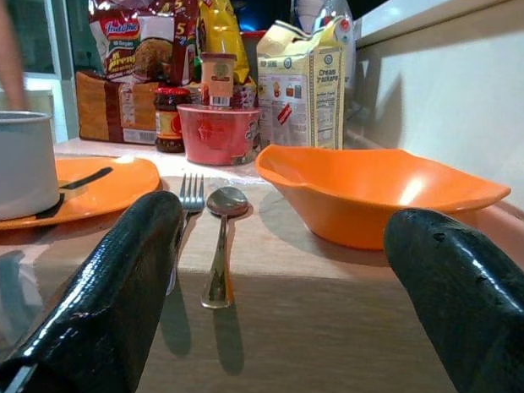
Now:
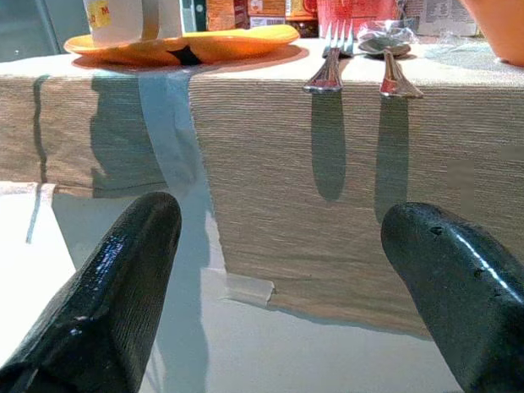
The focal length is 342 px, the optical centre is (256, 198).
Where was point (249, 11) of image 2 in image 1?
[122, 123]
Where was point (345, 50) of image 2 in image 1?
[194, 207]
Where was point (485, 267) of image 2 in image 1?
on the gripper
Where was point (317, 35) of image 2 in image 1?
[186, 151]
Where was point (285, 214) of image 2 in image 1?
hidden
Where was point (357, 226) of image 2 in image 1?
[208, 375]
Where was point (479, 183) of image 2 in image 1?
[293, 339]
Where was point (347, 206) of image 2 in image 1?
[197, 361]
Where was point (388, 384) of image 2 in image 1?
out of view
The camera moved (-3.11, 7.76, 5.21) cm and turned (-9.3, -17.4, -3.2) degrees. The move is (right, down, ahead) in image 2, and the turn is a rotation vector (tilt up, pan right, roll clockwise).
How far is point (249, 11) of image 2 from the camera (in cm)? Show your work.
In image 1: (122, 123)
Lens distortion: small
With the camera's turn undone = (122, 123) rotated by (9.3, 17.4, 3.2) degrees = (234, 65)
Shift in y = 65 - 11 = 54 px
Pixels from centre = 65 - 198 = -133 px
Depth = (focal length * move down - pixels from centre * move ahead) / shift = (342 * 7.76 - (-133) * 5.21) / 54 = (2653.92 - (-692.93)) / 54 = 3346.85 / 54 = 62.0 cm
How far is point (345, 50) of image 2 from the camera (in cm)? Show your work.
In image 1: (194, 207)
Lens distortion: small
With the camera's turn undone = (194, 207) rotated by (9.3, 17.4, 3.2) degrees = (300, 150)
Shift in y = 150 - 50 = 100 px
Pixels from centre = 150 - 198 = -48 px
Depth = (focal length * move down - pixels from centre * move ahead) / shift = (342 * 7.76 - (-48) * 5.21) / 100 = (2653.92 - (-250.08)) / 100 = 2904 / 100 = 29.0 cm
